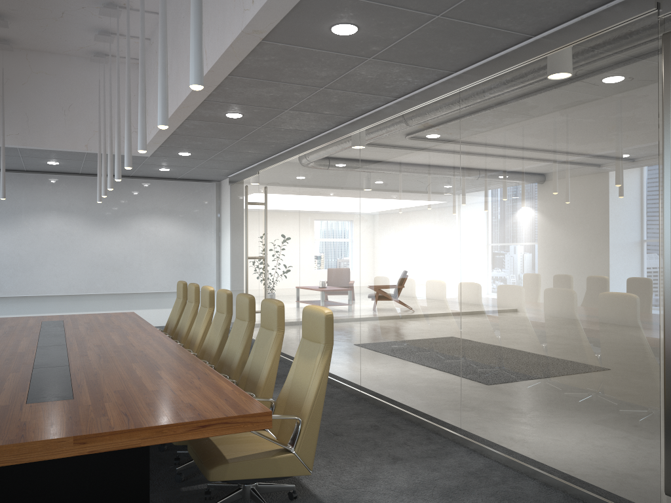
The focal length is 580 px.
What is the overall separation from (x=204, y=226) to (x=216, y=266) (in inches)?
39.7

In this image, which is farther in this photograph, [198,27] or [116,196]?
[116,196]

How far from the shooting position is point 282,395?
448 centimetres

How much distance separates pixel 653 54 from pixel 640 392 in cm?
218

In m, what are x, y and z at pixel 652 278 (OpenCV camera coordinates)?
(2.03, 0.17, 3.72)

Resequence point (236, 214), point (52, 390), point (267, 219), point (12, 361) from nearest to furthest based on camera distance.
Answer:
1. point (52, 390)
2. point (12, 361)
3. point (267, 219)
4. point (236, 214)

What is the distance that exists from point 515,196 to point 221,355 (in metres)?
3.24

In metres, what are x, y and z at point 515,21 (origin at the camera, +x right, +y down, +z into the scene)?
(1.32, -1.69, 4.26)

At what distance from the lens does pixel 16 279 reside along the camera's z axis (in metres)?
11.6

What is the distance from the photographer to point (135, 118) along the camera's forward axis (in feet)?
32.0

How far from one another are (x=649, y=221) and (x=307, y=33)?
9.14 ft

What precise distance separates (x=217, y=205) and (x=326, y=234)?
19.9ft

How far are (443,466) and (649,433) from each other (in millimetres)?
1733

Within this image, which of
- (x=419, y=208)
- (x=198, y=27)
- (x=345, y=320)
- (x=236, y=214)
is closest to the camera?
(x=198, y=27)

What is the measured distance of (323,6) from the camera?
4.00 m

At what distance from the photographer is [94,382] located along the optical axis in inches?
162

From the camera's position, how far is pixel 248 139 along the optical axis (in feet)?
28.2

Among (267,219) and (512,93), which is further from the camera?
(267,219)

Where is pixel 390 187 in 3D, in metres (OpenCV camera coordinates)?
(0.63, -0.73, 6.61)

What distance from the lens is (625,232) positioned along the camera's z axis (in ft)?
12.8

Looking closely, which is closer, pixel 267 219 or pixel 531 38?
pixel 531 38

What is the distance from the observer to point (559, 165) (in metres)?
4.41

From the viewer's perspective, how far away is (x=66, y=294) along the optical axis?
39.3 feet
